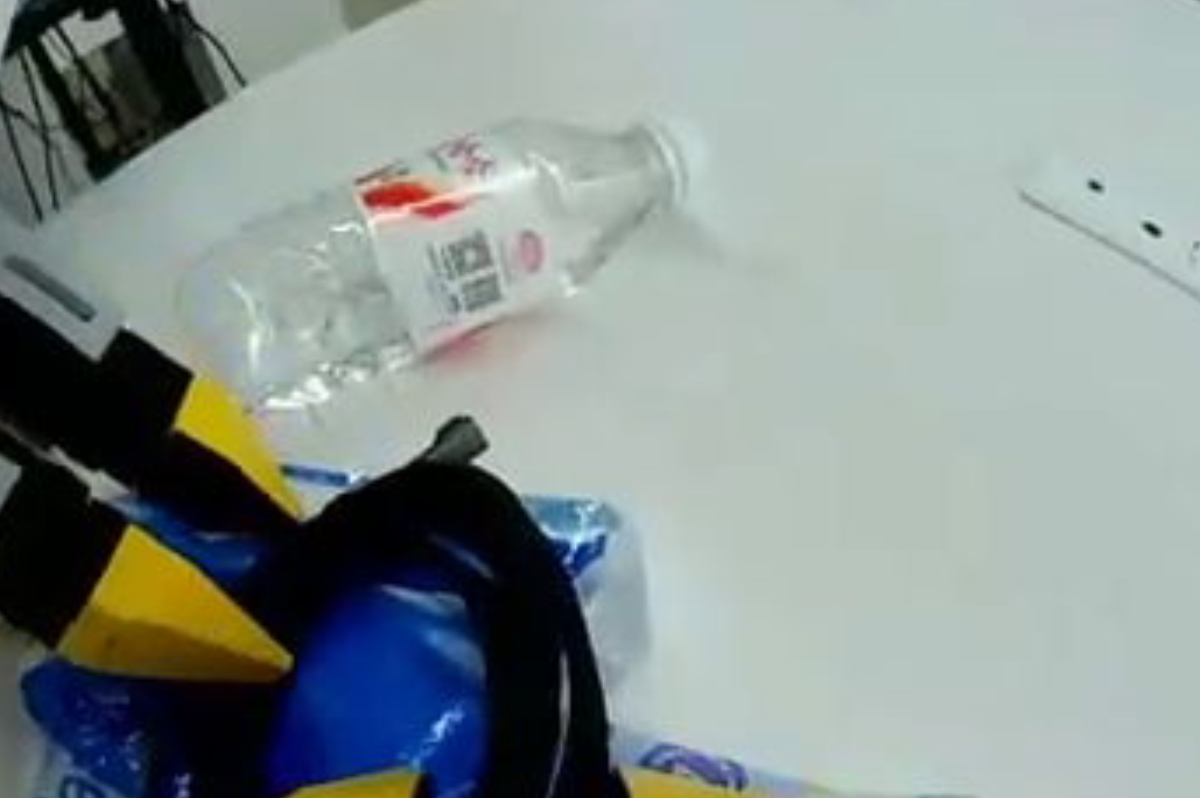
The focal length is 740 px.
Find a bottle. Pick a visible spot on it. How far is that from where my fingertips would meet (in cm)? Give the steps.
Where the fingertips would meet: pixel (564, 745), depth ≈ 12.8 cm
Bottle: pixel (330, 292), depth ≈ 20.3 cm
Ahead = object depth - fingertip depth = 20.3 - 12.8 = 7.5 cm
Right of the fingertips ≈ -6.0 cm
Down from the fingertips ≈ -9.8 cm
Distance = √(ahead² + right² + down²) = √(7.5² + (-6.0)² + (-9.8)²) = 13.7 cm
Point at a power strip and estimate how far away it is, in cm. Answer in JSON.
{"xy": [1100, 204], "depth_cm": 22.2}
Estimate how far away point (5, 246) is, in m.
0.136
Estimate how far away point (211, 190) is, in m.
0.358
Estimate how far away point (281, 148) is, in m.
0.370
